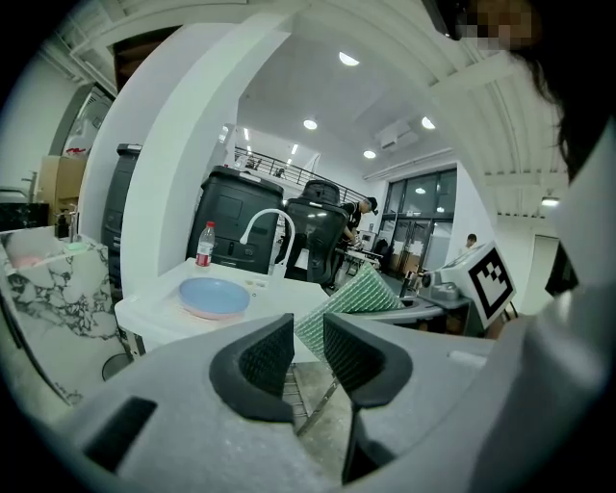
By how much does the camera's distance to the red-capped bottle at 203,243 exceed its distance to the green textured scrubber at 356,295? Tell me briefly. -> Close to 0.39 meters.
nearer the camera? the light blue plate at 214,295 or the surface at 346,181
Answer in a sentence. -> That's the light blue plate at 214,295.
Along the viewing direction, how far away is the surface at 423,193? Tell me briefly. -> Approximately 4.74 meters.
